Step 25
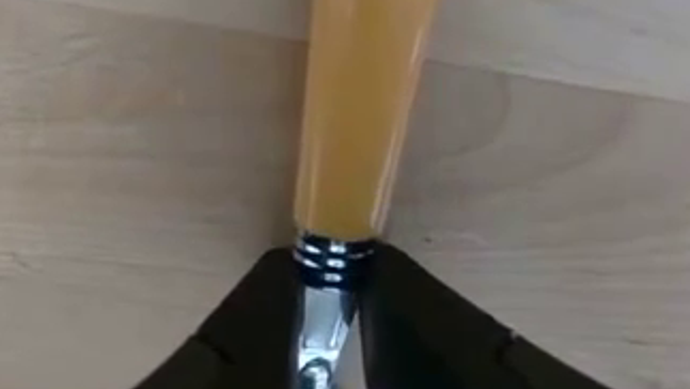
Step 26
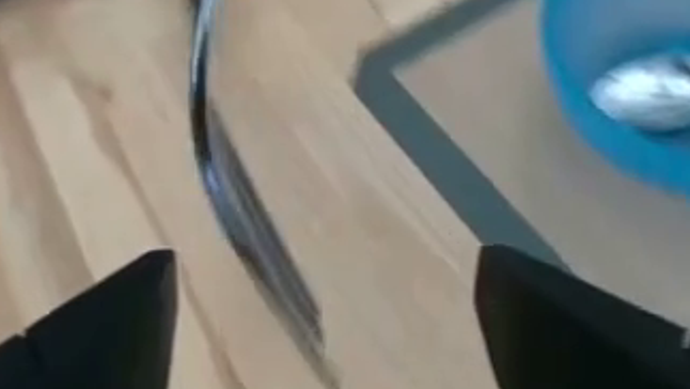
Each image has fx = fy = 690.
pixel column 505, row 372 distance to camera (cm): 10.0
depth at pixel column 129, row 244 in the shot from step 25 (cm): 8.3
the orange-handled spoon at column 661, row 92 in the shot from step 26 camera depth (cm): 37.3
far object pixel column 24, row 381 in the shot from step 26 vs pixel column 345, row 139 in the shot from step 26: pixel column 345, row 139 in the shot from step 26
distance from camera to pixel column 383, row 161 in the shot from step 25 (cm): 8.2
